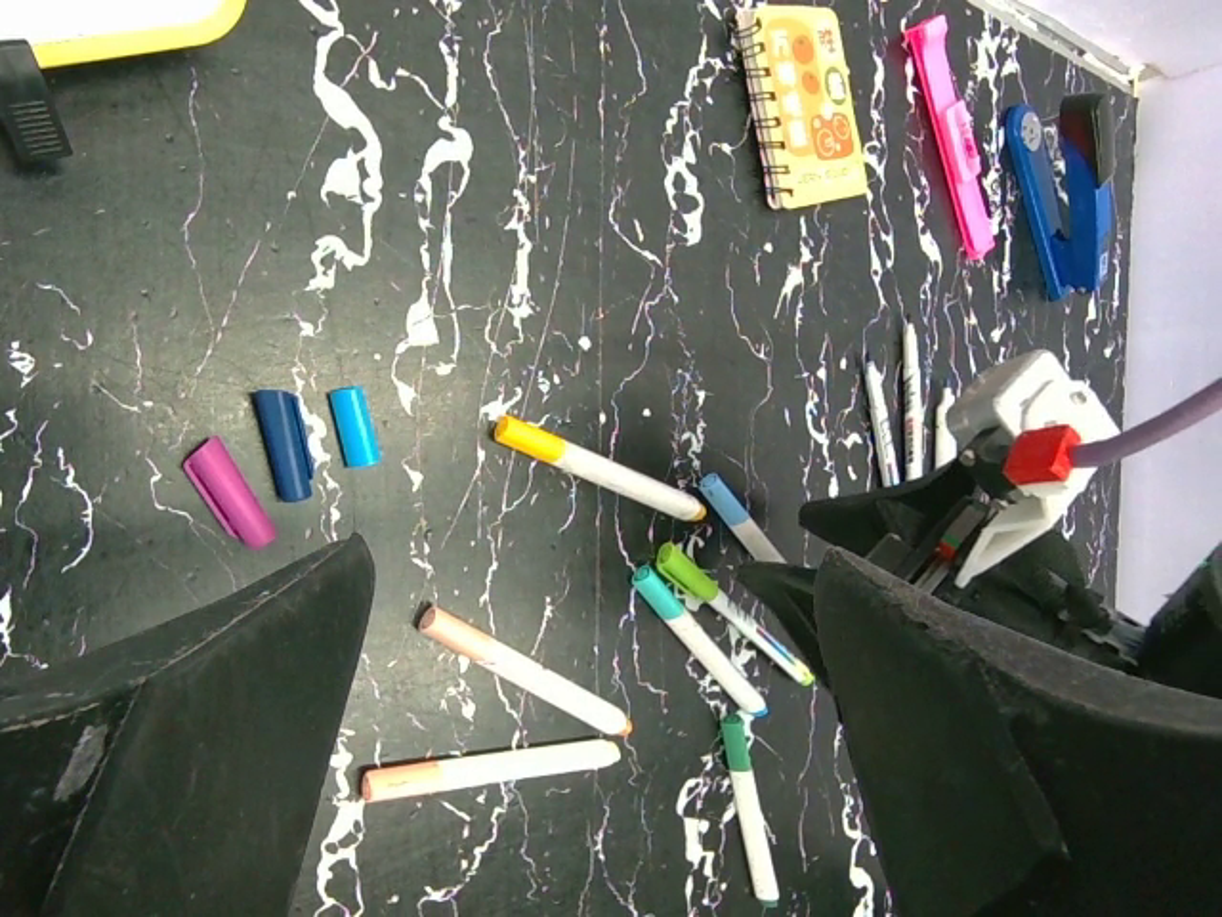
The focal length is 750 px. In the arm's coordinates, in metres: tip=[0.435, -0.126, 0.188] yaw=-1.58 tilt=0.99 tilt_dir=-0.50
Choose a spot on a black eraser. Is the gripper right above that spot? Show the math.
Black eraser: pixel (29, 100)
Going straight down, the gripper lands at: (333, 497)
Error right in the picture ≈ -0.092 m
Error up in the picture ≈ 0.117 m
Picture right, in the arm's axes = (cos(yaw), sin(yaw)) = (cos(-1.58), sin(-1.58)) = (-0.009, -1.000)
Picture up, in the arm's axes = (-sin(yaw), cos(yaw)) = (1.000, -0.009)
Move = error right × picture right + error up × picture up = -0.092 × (-0.009, -1.000) + 0.117 × (1.000, -0.009) = (0.118, 0.091) m
Goal = tip + move = (0.435, -0.126) + (0.118, 0.091) = (0.553, -0.035) m
Distance to move = √(0.118² + 0.091²) = 0.149 m
Lined up (within 0.02 m)? 0.149 ≥ 0.02, so no
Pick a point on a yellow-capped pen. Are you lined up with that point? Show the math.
Yellow-capped pen: pixel (596, 469)
Going straight down, the gripper lands at: (333, 497)
Error right in the picture ≈ 0.117 m
Error up in the picture ≈ 0.009 m
Picture right, in the arm's axes = (cos(yaw), sin(yaw)) = (cos(-1.58), sin(-1.58)) = (-0.009, -1.000)
Picture up, in the arm's axes = (-sin(yaw), cos(yaw)) = (1.000, -0.009)
Move = error right × picture right + error up × picture up = 0.117 × (-0.009, -1.000) + 0.009 × (1.000, -0.009) = (0.008, -0.117) m
Goal = tip + move = (0.435, -0.126) + (0.008, -0.117) = (0.443, -0.243) m
Distance to move = √(0.008² + (-0.117)²) = 0.117 m
Lined up (within 0.02 m)? 0.117 ≥ 0.02, so no
